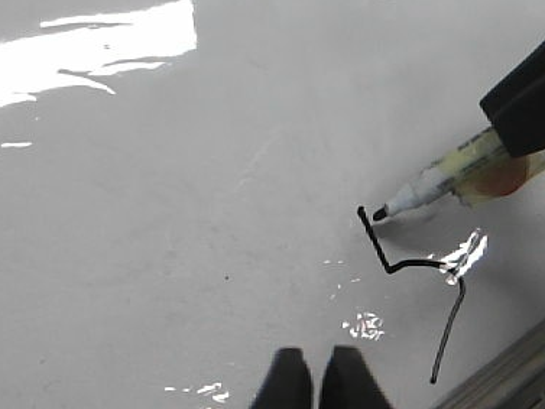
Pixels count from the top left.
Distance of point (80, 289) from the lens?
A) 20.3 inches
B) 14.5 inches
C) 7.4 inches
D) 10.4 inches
D) 10.4 inches
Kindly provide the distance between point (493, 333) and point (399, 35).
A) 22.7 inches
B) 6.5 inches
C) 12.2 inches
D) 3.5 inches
B) 6.5 inches
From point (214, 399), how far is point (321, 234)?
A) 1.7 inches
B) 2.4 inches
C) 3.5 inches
C) 3.5 inches
